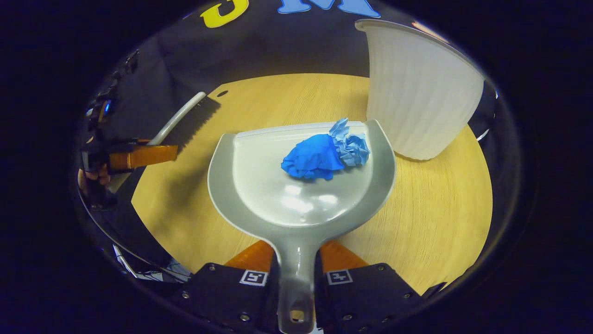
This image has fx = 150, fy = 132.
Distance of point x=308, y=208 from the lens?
Around 5.9 in.
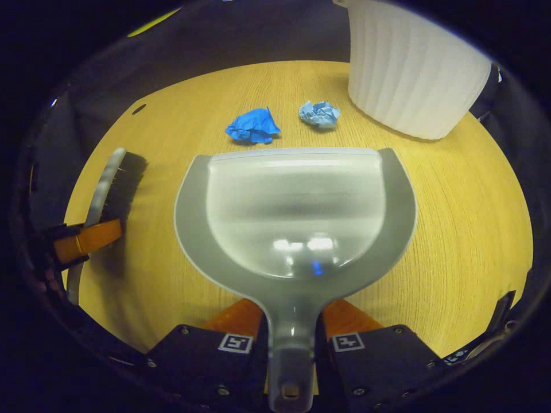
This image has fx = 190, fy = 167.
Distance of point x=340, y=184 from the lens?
Around 6.3 in.
